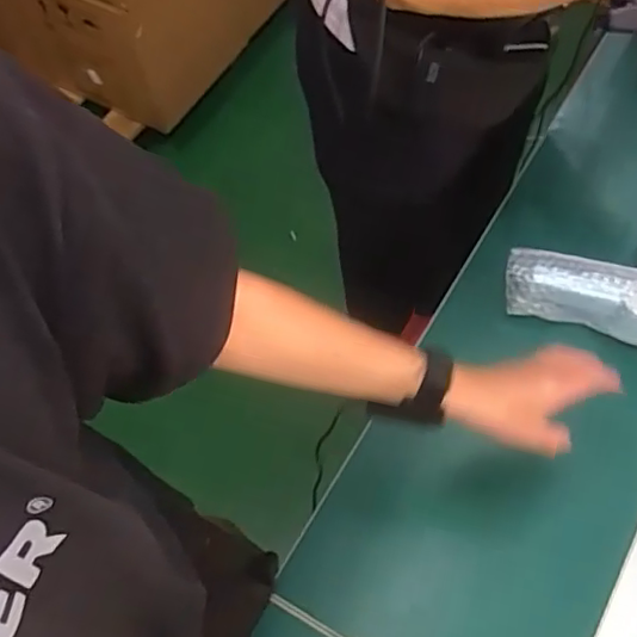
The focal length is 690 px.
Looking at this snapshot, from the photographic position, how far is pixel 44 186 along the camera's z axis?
11.29 inches

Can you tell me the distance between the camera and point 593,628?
672 millimetres

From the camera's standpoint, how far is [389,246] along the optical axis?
108.6 cm

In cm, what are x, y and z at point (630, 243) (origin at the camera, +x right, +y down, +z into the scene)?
(43.8, -10.4, 94.5)

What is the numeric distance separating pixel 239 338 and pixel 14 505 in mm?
230

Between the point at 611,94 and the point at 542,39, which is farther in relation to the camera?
the point at 611,94

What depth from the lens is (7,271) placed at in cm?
27.4

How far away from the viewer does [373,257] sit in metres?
1.101

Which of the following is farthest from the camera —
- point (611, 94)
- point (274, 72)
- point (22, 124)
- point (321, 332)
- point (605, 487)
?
point (274, 72)

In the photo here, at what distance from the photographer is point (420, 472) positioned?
76.8 cm

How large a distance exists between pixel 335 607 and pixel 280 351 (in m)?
0.375

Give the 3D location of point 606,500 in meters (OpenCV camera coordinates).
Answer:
(0.306, 0.193, 0.702)

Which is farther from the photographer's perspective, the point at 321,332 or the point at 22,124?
the point at 321,332

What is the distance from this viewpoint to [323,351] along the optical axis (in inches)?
20.16

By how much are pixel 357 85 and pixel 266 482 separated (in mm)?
480

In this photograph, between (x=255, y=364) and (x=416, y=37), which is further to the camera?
(x=416, y=37)

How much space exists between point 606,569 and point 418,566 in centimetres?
19.8

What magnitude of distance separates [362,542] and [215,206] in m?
0.444

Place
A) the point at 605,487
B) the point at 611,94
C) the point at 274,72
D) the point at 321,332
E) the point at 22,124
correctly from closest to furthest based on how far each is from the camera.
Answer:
the point at 22,124, the point at 321,332, the point at 605,487, the point at 611,94, the point at 274,72

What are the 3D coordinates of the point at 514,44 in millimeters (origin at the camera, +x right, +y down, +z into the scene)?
(204, -282, 716)

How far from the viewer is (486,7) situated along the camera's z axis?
581mm

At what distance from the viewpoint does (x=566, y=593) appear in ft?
2.273

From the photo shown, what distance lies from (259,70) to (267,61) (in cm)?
3.5
